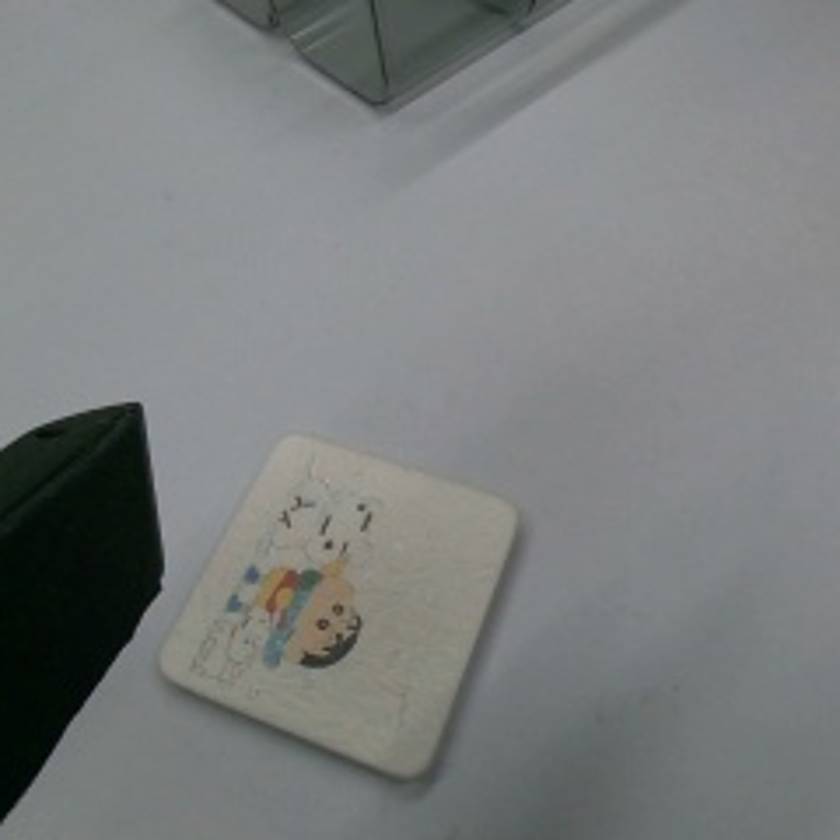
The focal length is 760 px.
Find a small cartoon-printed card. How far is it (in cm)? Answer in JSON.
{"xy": [327, 631], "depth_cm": 14.9}
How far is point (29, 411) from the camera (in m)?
0.19
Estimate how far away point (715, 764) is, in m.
0.14
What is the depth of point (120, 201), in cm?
22.2
